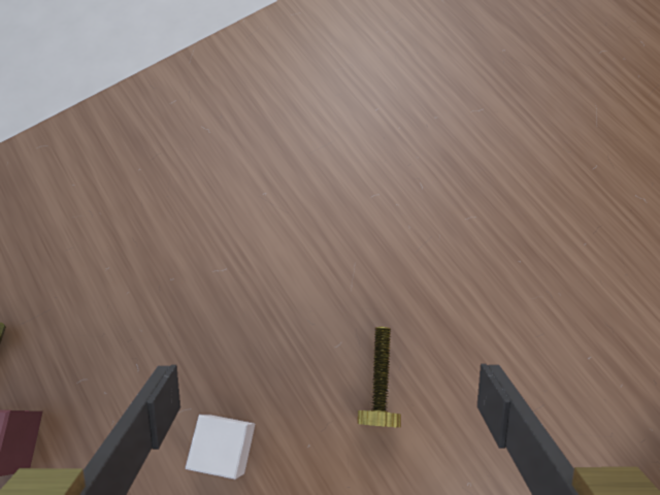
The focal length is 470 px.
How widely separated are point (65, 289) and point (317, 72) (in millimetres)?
186

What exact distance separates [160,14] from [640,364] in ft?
4.618

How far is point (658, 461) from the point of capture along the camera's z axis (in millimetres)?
209

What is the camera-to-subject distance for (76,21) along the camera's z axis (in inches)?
50.39

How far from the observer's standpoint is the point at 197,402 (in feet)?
0.721

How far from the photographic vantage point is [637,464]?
0.209m

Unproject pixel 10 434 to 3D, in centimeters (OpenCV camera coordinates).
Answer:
(-13.4, 7.9, 19.7)

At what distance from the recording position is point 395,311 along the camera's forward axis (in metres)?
0.234

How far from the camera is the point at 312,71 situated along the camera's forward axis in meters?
0.285

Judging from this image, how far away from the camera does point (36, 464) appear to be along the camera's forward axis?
0.694 ft

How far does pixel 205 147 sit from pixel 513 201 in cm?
17.3

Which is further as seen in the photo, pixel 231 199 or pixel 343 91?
pixel 343 91

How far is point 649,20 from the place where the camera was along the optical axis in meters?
0.296

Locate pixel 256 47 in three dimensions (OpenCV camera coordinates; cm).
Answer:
(-4.6, -12.4, 29.1)

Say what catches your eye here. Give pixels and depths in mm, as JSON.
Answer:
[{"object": "cube", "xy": [220, 447], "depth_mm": 194}, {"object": "bolt", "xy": [381, 385], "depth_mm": 210}]

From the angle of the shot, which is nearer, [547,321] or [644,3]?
[547,321]

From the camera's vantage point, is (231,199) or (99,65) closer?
(231,199)

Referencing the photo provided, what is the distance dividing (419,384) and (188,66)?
227 mm
